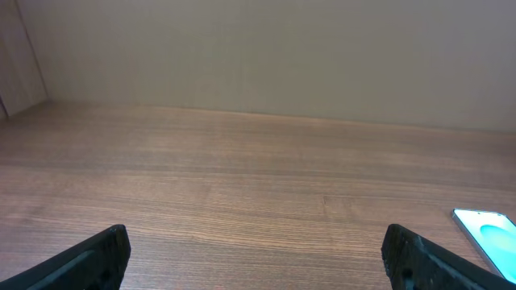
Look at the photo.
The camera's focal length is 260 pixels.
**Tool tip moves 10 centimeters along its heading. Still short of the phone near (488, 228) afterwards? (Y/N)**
Y.

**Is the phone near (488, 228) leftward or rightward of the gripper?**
right

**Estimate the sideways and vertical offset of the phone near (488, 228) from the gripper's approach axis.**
29.7 centimeters right, then 17.0 centimeters down.

